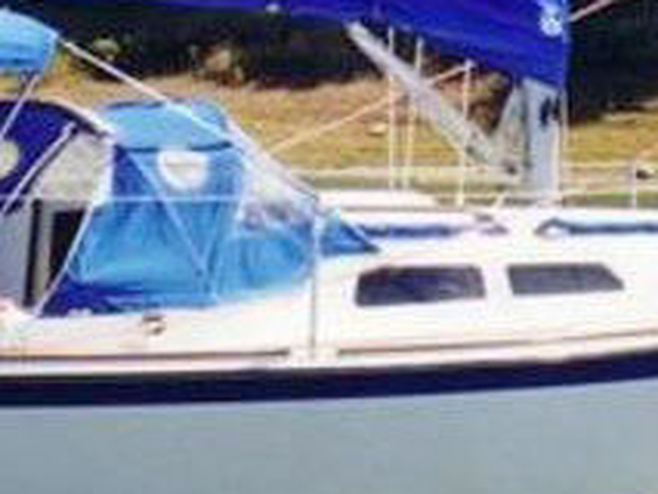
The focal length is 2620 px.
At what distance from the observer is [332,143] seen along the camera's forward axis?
57.6 metres

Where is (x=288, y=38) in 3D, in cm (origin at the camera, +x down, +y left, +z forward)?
(-529, 102, 6623)

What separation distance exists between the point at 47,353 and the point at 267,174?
268 centimetres

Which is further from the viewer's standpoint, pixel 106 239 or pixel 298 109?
pixel 298 109

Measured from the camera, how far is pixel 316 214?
19.0 metres

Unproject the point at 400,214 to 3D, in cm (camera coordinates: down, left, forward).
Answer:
(-26, -56, 2064)

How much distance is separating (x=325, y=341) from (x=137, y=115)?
225 cm

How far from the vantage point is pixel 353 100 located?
61.5 meters

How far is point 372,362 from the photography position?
17.8 meters

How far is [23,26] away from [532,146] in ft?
16.0

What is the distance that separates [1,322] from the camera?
17565 millimetres

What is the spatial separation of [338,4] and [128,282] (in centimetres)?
306

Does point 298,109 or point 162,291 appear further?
point 298,109

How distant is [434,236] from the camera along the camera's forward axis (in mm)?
20089

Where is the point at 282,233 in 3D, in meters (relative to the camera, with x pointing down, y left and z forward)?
(-0.10, 0.34, 18.99)

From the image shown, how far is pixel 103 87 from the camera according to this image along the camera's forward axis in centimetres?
6274

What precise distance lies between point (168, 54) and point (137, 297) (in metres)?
49.6

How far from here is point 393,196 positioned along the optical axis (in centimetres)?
2140

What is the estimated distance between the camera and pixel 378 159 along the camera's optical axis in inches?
2128

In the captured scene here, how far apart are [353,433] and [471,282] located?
1937 millimetres
